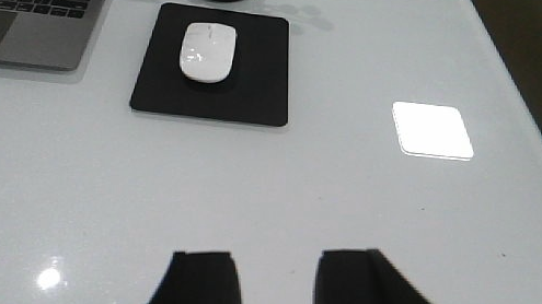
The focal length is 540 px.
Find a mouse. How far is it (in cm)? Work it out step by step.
Position in the image: (206, 59)
Opposite edges: (182, 47), (232, 57)
Size in pixels = sqrt((232 - 182)^2 + (57 - 47)^2) = 51 px
Real size ≈ 5.7 cm
Distance = focal length * real size / size in pixels = 540 * 5.7 / 51 = 60.4 cm
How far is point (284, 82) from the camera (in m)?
0.606
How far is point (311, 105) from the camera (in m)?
0.588
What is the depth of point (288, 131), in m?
0.554
